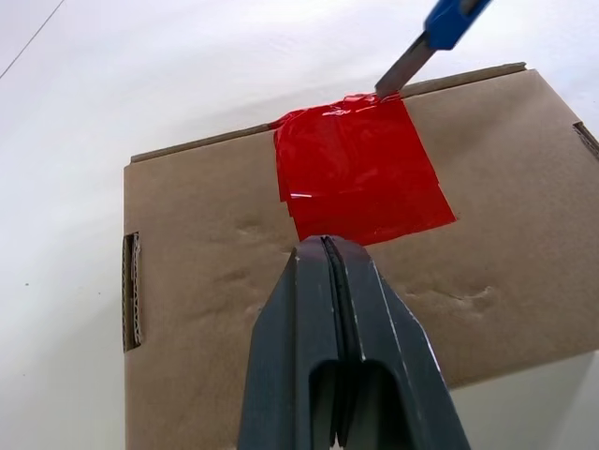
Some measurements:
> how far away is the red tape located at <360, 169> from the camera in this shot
Around 12.6 centimetres.
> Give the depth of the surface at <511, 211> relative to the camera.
Around 11.3 centimetres.
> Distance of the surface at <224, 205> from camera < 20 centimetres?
Yep.
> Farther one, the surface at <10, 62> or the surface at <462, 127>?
The surface at <10, 62>.
